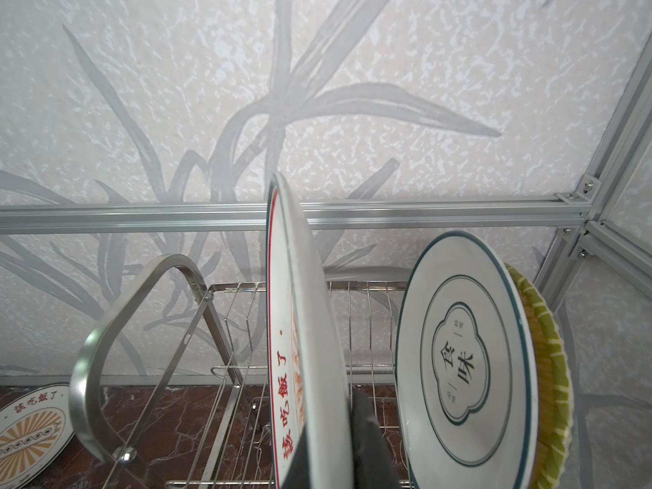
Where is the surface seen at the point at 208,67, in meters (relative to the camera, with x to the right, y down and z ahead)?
(-0.137, -0.194, 0.329)

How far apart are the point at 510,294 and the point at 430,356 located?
0.473 ft

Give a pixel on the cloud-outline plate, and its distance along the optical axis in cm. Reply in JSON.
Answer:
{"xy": [463, 360], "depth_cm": 21.2}

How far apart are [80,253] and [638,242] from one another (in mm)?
812

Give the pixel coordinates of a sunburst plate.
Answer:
[294, 321]

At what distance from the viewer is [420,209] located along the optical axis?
1.212 ft

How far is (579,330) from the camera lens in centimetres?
40.8

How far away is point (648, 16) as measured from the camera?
0.271m

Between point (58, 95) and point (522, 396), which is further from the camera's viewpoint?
point (58, 95)

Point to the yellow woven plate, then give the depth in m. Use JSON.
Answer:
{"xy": [549, 372], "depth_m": 0.153}

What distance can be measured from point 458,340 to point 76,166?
525mm

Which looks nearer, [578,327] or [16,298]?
[578,327]

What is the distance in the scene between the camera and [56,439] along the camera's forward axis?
0.538m

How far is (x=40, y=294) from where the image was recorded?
53.8 cm

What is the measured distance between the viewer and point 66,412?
57.7cm

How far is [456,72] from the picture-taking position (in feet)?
1.032

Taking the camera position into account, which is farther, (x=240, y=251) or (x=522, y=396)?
(x=240, y=251)

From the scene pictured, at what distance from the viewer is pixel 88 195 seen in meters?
0.427

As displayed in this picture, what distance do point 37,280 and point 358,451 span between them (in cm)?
69.6

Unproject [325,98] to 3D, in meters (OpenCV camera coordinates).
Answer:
(0.000, -0.167, 0.339)
